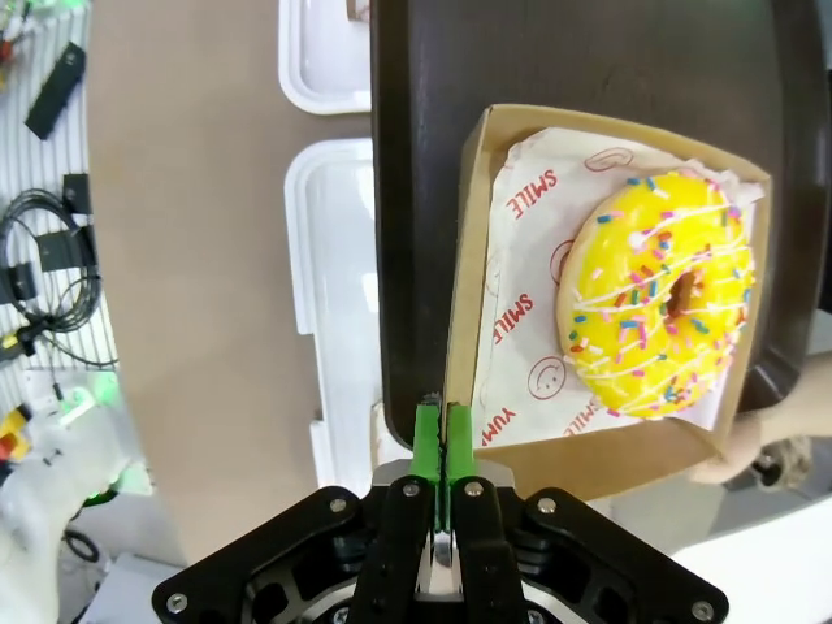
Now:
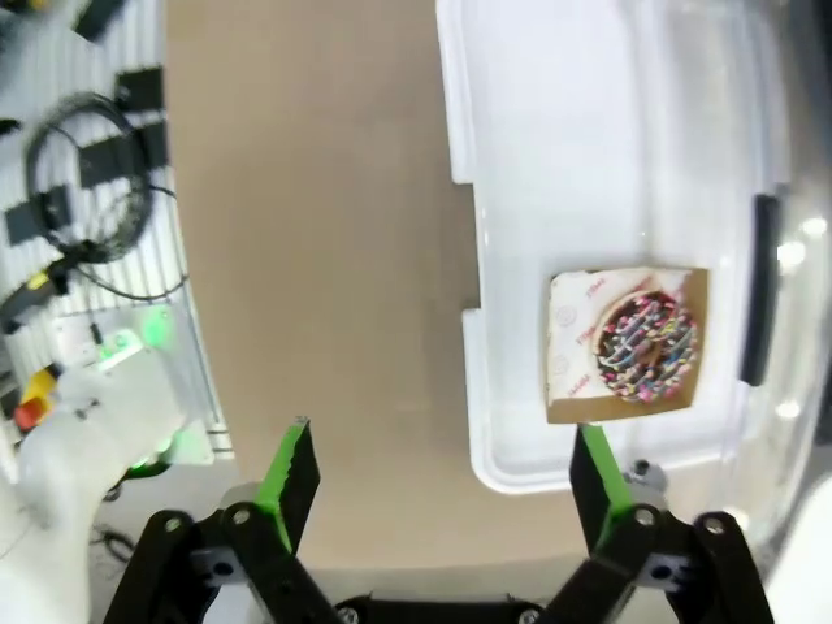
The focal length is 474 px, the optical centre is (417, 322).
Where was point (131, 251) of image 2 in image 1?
[84, 325]
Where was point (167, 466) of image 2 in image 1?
[116, 493]
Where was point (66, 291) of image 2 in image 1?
[33, 351]
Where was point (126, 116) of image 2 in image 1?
[73, 216]
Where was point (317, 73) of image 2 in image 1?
[202, 232]
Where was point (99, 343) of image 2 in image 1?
[60, 399]
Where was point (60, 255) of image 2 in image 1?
[27, 322]
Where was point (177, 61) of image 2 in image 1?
[101, 207]
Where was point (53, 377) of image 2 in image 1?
[24, 418]
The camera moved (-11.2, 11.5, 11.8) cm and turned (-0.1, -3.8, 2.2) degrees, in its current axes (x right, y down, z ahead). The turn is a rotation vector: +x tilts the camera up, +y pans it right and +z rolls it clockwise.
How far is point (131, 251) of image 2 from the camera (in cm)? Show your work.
In image 1: (84, 325)
Lens distortion: too large to triangulate
Estimated depth ~ 53.4 cm
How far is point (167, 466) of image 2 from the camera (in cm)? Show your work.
In image 1: (116, 493)
Lens distortion: too large to triangulate
Estimated depth ~ 59.4 cm
